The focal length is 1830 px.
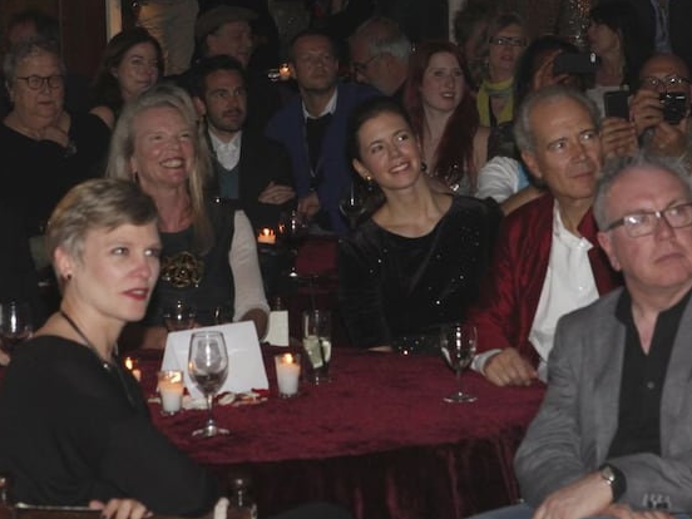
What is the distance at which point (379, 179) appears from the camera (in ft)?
16.5

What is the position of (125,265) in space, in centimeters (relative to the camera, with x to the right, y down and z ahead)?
(-42, 1, 347)

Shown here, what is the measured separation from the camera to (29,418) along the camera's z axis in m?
3.24

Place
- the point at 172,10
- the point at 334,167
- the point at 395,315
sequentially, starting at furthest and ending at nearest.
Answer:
the point at 172,10 → the point at 334,167 → the point at 395,315

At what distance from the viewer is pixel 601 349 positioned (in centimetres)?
375

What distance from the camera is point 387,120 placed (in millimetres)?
5006

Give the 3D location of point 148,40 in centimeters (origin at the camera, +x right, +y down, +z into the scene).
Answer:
(-86, -95, 792)

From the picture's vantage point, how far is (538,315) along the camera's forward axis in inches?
183

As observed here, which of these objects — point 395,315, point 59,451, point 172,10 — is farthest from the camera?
point 172,10

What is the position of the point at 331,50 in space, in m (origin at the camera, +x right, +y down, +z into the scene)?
(-0.06, -0.90, 7.90)

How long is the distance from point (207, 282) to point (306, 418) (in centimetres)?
136

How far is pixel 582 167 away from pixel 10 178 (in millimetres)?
2835

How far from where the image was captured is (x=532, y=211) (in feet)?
15.5

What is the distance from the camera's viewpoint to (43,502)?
325 centimetres

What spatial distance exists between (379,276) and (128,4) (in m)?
6.27

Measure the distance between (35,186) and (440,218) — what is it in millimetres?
2367

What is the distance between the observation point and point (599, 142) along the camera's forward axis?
481cm

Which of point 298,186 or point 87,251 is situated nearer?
point 87,251

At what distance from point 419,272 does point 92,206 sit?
162cm

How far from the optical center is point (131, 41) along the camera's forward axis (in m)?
7.87

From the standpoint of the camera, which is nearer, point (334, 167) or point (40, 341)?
point (40, 341)

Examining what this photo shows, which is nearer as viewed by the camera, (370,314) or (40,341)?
(40,341)

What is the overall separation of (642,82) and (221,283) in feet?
7.49
